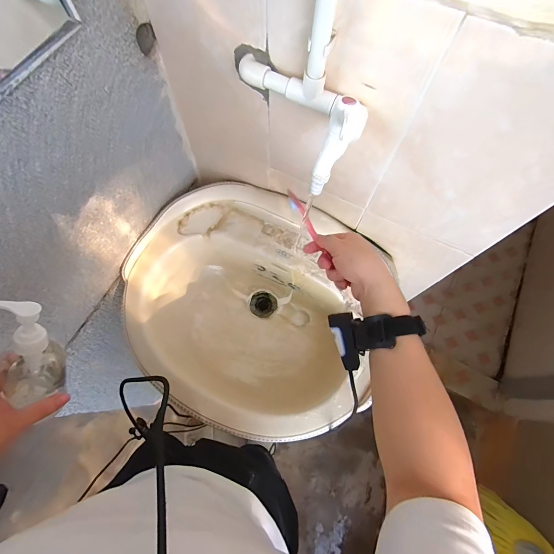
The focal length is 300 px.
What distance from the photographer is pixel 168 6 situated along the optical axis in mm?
387

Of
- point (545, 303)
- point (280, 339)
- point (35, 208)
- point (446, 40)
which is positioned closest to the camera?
point (446, 40)

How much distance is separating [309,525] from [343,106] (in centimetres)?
136.3

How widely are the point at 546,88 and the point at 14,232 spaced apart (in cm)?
61.5

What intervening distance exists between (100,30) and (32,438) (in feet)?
4.61

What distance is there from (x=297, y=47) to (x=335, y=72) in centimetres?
5.4

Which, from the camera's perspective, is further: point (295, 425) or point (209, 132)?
point (209, 132)

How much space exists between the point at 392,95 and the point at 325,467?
1.26 meters

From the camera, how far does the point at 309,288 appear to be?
2.066ft

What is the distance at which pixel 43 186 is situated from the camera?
1.295 feet

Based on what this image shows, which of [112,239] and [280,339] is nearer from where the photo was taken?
[112,239]

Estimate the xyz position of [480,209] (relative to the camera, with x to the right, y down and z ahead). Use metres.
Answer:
(0.289, -0.096, 0.419)

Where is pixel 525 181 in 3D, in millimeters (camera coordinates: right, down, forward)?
(298, -115, 354)

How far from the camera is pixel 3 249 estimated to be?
385mm

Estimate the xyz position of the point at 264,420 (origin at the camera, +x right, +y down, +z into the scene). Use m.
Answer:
(-0.022, 0.251, 0.516)

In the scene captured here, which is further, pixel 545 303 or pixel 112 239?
pixel 545 303

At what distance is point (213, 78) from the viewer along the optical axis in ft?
1.50

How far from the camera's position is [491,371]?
1254mm

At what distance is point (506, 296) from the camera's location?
1399 mm

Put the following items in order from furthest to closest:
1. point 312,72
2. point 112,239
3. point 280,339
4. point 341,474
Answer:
point 341,474, point 280,339, point 112,239, point 312,72

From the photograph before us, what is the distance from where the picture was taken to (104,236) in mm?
536

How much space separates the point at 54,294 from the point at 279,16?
0.52 meters

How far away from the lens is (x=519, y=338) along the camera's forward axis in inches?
52.47
